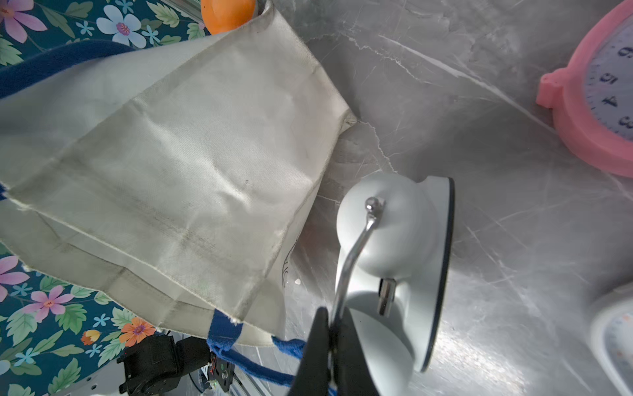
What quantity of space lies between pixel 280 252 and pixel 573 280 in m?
0.225

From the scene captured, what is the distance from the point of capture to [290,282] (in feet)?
1.181

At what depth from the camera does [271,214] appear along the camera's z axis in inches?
7.42

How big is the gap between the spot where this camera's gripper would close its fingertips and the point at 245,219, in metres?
0.109

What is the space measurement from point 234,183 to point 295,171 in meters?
0.057

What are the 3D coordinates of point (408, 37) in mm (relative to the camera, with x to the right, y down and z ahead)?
(96, -170, 262)

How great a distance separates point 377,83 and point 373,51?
4.4 centimetres

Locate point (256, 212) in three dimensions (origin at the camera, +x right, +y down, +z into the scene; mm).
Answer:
(-58, 15, 182)

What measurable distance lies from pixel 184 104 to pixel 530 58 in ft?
0.942

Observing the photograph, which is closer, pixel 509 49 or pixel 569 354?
pixel 569 354

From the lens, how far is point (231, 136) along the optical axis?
0.181 metres

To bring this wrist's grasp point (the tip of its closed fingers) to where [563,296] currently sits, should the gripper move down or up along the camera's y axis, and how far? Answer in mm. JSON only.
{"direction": "down", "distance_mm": 23}

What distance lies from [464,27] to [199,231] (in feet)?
0.989

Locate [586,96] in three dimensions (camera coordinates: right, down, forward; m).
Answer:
(0.166, -0.057, 0.141)

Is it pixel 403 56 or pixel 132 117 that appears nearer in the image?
pixel 132 117

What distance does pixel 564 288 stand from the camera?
168 mm

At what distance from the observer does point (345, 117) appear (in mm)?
281

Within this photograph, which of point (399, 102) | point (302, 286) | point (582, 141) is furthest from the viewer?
point (302, 286)

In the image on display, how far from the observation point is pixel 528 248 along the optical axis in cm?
18.2

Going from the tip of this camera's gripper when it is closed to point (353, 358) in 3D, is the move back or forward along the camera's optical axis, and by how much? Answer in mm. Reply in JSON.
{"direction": "back", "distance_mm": 31}

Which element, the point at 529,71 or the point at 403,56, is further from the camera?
the point at 403,56

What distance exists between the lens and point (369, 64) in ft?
0.961

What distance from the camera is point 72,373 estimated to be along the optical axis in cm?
59.0

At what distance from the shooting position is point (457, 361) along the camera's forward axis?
0.208 m

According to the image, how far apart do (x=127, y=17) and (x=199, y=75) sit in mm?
642

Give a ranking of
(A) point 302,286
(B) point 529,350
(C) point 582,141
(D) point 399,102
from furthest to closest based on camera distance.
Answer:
(A) point 302,286 → (D) point 399,102 → (B) point 529,350 → (C) point 582,141

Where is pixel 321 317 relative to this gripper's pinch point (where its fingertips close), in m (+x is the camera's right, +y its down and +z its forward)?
(-0.002, -0.005, -0.008)
